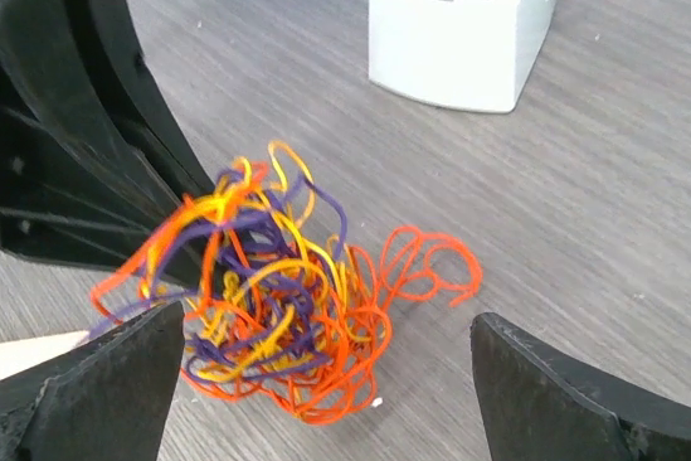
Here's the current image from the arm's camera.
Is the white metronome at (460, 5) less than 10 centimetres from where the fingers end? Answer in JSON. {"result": false}
